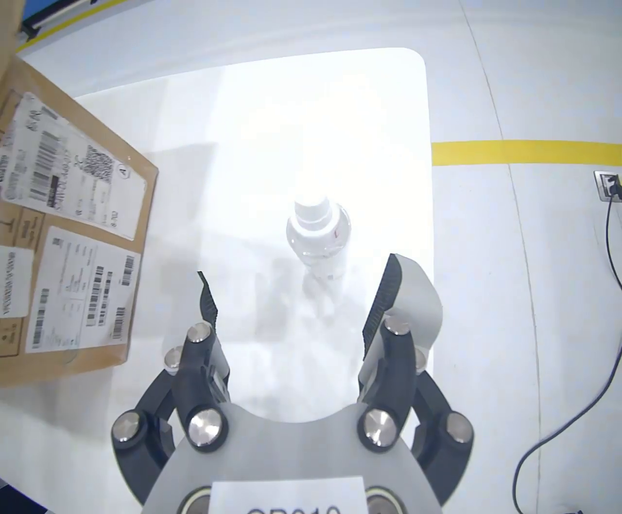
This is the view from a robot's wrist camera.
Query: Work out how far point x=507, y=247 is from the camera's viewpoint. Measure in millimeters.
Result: 724 millimeters
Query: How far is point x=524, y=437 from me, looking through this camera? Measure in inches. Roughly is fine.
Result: 24 inches
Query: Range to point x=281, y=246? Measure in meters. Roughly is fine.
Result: 0.24 meters
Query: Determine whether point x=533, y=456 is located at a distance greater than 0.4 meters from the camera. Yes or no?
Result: Yes
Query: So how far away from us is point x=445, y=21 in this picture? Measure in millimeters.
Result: 981 millimeters
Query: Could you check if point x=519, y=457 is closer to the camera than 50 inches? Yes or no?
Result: Yes
